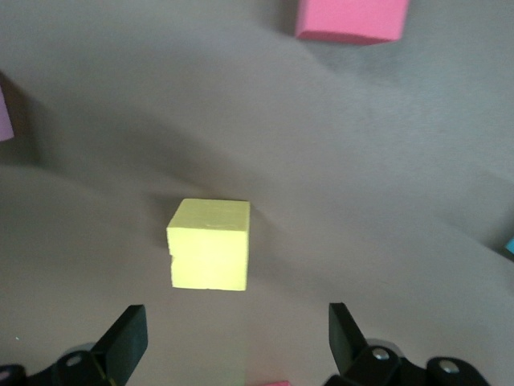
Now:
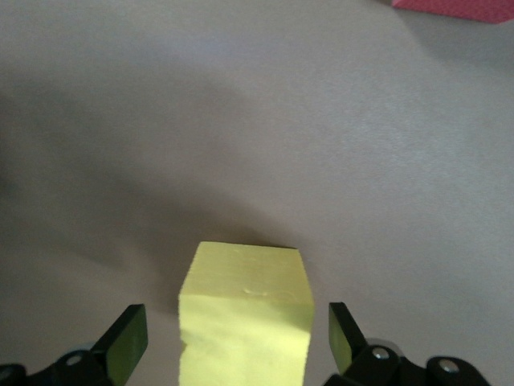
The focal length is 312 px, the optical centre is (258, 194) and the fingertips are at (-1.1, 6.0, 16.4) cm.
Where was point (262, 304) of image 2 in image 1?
[216, 232]
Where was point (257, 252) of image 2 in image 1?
[220, 203]
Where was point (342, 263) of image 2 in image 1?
[280, 210]
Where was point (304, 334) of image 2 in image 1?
[243, 249]
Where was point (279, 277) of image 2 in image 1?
[230, 217]
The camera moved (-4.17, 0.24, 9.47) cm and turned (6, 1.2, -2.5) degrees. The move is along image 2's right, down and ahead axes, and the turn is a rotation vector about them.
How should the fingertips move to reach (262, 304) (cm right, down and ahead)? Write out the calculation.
Match in image 1: (216, 232)
Lens distortion: small
Without the rotation = (216, 232) rotated by (-6, -1.2, 2.5) degrees = (206, 264)
Shift in x = 206 − 262 = -56 px
Pixels from centre = 206 − 258 = -52 px
Depth = (focal length × move right − pixels from centre × move ahead) / shift = (312 × (-4.17) − (-52) × 9.47) / (-56) = (-1301.04 − (-492.44)) / (-56) = -808.6 / (-56) = 14.4 cm
Right of the camera = (x − centre x) × depth / focal length = (262 − 258) × 14.4 / 312 = 0.2 cm
Down from the camera = (y − centre y) × depth / focal length = (304 − 194) × 14.4 / 312 = 5.1 cm
From the fingertips = (right, down, depth) − fingertips = (0.2, 5.1, 14.4) − (-1.1, 6.0, 16.4) = (1.3, -0.9, -2.0) cm
Between the fingers? maybe
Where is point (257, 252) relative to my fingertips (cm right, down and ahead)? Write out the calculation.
Match in image 1: (220, 203)
Lens distortion: small
Without the rotation = (220, 203) rotated by (-6, -1.2, 2.5) degrees = (212, 234)
Shift in x = 212 − 257 = -45 px
Pixels from centre = 212 − 258 = -46 px
Depth = (focal length × move right − pixels from centre × move ahead) / shift = (312 × (-4.17) − (-46) × 9.47) / (-45) = (-1301.04 − (-435.62)) / (-45) = -865.42 / (-45) = 19.2 cm
Right of the camera = (x − centre x) × depth / focal length = (257 − 258) × 19.2 / 312 = -0.1 cm
Down from the camera = (y − centre y) × depth / focal length = (252 − 194) × 19.2 / 312 = 3.6 cm
From the fingertips = (right, down, depth) − fingertips = (-0.1, 3.6, 19.2) − (-1.1, 6.0, 16.4) = (1.0, -2.4, 2.8) cm
Between the fingers? no
